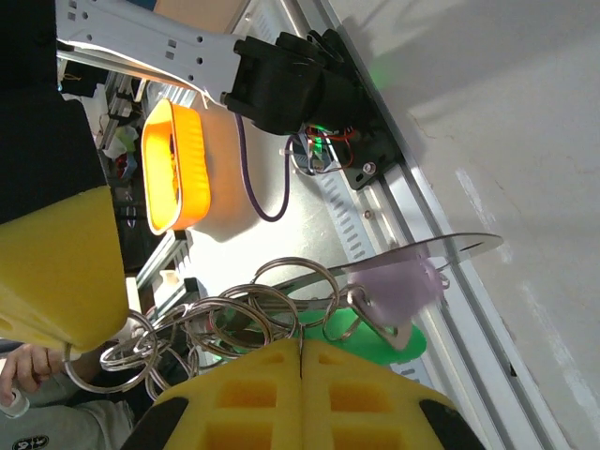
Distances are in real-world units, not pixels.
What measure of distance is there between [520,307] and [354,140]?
22.9 centimetres

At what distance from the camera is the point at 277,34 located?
0.533m

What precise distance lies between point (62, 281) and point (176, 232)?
2.251 feet

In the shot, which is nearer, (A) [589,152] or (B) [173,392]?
(B) [173,392]

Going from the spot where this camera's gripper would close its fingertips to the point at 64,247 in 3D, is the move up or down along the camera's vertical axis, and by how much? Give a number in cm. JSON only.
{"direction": "up", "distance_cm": 2.8}

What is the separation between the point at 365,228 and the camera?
0.411m

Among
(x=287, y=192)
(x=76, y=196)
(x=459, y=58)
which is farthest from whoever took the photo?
(x=287, y=192)

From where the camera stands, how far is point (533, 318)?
0.939 ft

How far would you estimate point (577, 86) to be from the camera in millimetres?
267

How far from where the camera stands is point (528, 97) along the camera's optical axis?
0.955ft

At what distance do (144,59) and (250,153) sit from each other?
0.821 feet

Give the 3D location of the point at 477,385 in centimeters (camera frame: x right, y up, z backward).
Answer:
(15.6, -14.0, -31.7)

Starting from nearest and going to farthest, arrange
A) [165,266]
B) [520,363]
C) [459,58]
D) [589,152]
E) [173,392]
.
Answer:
[173,392] → [589,152] → [520,363] → [459,58] → [165,266]

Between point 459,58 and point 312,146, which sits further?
point 312,146

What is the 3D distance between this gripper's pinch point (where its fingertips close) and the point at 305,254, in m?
0.391

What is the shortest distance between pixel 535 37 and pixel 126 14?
1.149 feet

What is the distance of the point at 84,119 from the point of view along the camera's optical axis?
0.351 ft

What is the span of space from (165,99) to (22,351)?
1.632 feet

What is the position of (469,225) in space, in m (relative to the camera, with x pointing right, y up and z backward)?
(0.151, 0.000, -0.325)

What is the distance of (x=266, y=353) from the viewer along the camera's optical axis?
8.1 cm

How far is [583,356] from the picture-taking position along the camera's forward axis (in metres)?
0.262

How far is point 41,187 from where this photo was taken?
0.293 feet

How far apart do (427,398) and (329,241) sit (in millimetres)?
389

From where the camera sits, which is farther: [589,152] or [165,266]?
[165,266]

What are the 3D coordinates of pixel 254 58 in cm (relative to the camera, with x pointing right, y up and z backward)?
(-3.9, 14.8, -32.6)

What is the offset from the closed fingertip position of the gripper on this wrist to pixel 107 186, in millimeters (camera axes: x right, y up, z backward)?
(-53, 44, -5)

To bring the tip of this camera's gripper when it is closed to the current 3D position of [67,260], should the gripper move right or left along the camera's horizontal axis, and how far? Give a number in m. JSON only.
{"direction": "left", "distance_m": 0.057}
